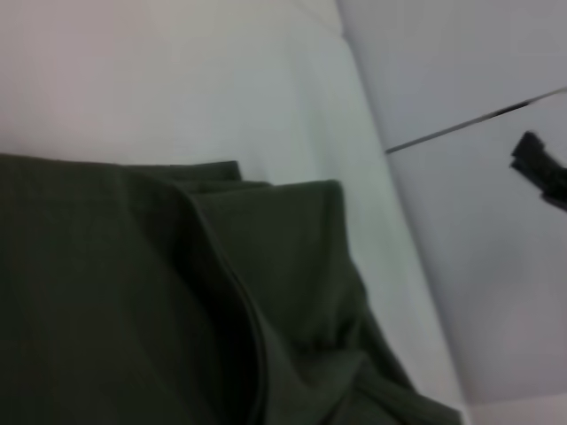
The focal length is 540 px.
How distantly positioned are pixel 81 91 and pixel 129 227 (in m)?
0.087

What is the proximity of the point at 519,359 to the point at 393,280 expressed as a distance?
0.234 meters

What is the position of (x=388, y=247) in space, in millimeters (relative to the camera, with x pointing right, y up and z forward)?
(134, -38, 648)

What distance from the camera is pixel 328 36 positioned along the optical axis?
68.9 centimetres

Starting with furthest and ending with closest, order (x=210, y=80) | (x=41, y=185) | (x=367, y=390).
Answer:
1. (x=210, y=80)
2. (x=367, y=390)
3. (x=41, y=185)

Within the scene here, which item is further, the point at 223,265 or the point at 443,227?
the point at 443,227

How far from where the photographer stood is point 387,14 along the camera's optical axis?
2.451ft

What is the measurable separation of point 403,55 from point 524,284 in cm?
34.5

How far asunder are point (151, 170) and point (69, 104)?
0.185 ft

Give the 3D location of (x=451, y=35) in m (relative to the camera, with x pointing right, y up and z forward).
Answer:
(0.228, 0.236, 0.713)

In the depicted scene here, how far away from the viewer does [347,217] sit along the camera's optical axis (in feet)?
1.833

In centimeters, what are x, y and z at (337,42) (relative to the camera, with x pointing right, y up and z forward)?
(7.9, 22.9, 71.8)

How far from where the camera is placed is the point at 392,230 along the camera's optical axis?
685 millimetres

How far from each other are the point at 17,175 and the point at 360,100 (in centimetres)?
59.5

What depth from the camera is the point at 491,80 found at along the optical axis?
697mm

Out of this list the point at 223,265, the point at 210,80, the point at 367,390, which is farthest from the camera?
the point at 210,80

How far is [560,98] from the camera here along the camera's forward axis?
0.665m

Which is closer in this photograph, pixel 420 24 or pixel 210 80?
pixel 210 80

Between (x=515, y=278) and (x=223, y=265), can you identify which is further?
(x=515, y=278)

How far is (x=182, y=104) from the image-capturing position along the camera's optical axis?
0.351 meters

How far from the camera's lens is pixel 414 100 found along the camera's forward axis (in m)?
0.742

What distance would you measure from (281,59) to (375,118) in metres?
0.276

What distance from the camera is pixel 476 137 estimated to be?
0.712m
